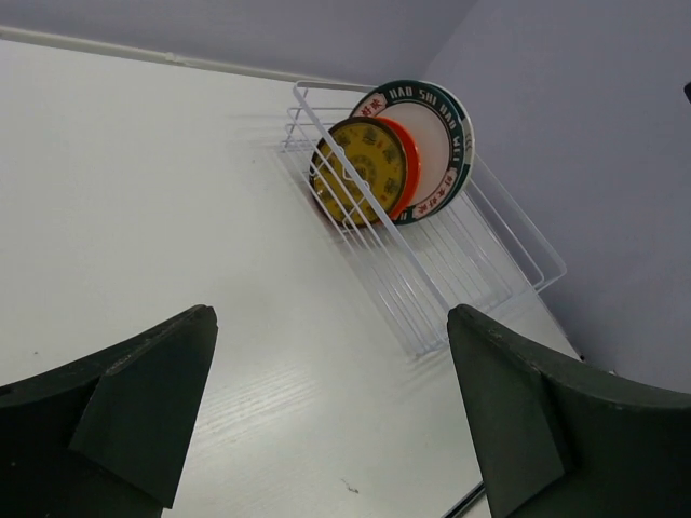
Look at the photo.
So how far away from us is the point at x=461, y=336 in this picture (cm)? 13.7
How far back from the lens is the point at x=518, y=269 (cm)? 80.9
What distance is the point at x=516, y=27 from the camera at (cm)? 80.6
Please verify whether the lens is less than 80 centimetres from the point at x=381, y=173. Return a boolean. True
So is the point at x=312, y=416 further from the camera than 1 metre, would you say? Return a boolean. False
